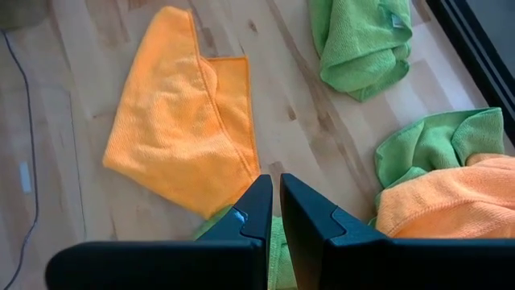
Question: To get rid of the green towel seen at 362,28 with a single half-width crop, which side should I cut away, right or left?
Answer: Right.

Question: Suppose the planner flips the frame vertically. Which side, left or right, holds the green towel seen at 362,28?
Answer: Right.

